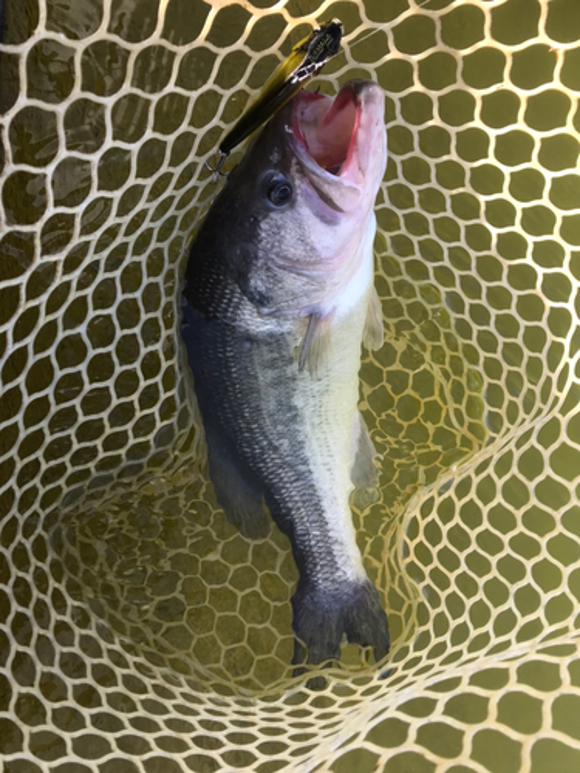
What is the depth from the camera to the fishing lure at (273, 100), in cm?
42.7
